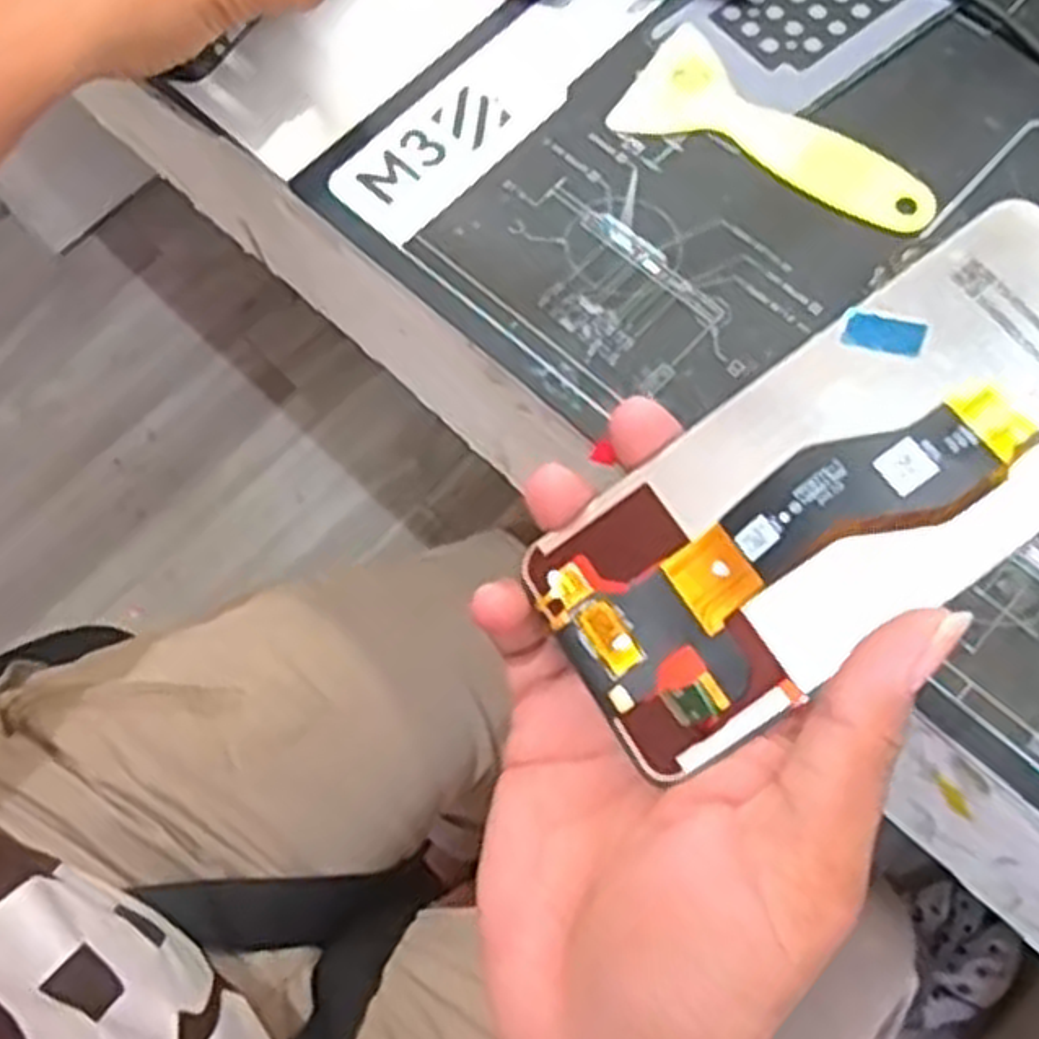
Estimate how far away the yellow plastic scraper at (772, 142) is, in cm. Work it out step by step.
Endpoints: (653, 54), (921, 234)
Real span: about 12.4 cm
Span in the image = sqrt((921 - 653)^2 + (234 - 54)^2) = 323 px
Focal length: about 1100 px
Distance from the camera = focal length * real span / span in the image = 1100 * 12.4 / 323 = 42.2 cm
